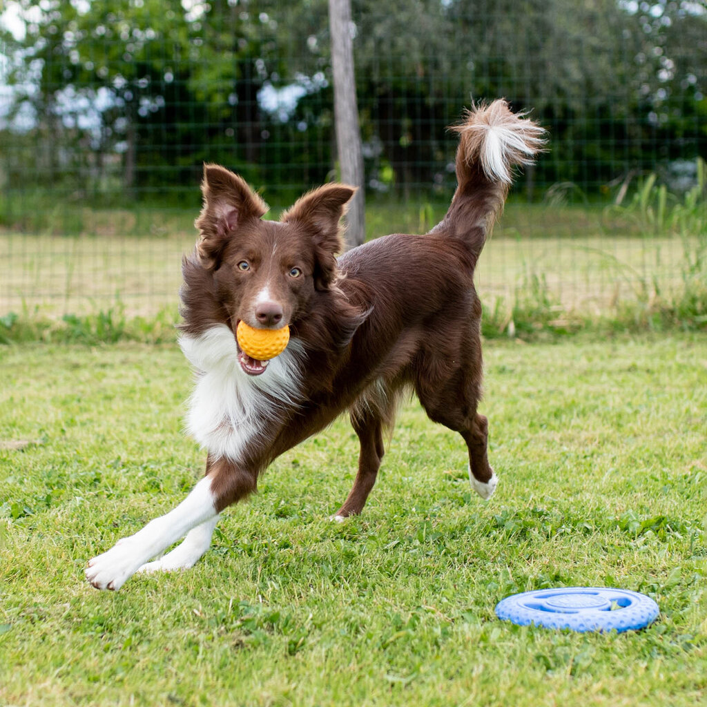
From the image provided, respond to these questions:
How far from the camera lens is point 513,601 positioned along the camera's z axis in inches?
113

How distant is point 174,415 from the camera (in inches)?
220

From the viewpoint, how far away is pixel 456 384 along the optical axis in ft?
13.4

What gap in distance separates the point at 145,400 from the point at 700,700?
4465mm

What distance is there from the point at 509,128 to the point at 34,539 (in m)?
2.98

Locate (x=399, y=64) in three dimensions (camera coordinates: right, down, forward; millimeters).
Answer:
(631, -3969, 11492)

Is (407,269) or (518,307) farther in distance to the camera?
(518,307)

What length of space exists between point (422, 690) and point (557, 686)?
1.28ft

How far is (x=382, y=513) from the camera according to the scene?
4031 mm

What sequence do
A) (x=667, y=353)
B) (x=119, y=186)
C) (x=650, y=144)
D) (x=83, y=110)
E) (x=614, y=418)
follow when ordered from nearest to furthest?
(x=614, y=418) → (x=667, y=353) → (x=650, y=144) → (x=119, y=186) → (x=83, y=110)

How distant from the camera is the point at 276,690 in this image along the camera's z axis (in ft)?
7.81

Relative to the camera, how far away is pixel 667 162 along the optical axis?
11.9 metres

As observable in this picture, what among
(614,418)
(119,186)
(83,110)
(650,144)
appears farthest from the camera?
(83,110)

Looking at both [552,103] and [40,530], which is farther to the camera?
[552,103]

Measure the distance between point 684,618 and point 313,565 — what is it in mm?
1388

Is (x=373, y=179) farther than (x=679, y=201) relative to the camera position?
Yes

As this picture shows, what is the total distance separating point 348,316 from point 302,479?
52.4 inches

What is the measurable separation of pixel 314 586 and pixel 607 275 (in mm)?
6461

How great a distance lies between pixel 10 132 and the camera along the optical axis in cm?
1282

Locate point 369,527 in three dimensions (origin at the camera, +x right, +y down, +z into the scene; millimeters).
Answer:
(71, 798, 3830)

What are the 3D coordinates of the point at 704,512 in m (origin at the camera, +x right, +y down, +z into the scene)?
(1.60, 0.72, 3.80)

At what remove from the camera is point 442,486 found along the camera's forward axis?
436 cm

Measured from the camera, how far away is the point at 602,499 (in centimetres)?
401
